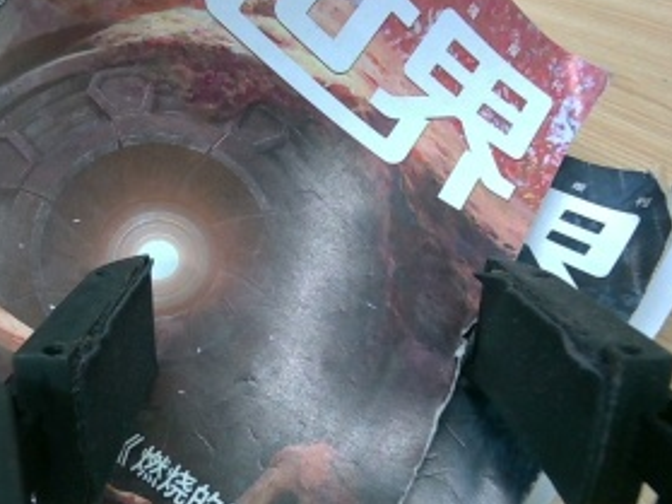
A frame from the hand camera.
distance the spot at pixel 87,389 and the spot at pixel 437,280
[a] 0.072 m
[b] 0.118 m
a
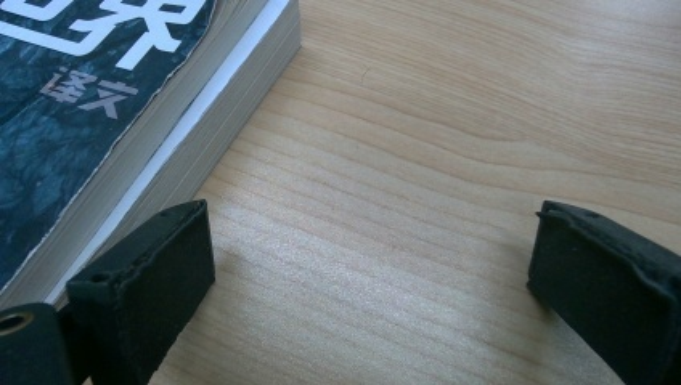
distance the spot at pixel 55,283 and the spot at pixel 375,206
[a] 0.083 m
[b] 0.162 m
a
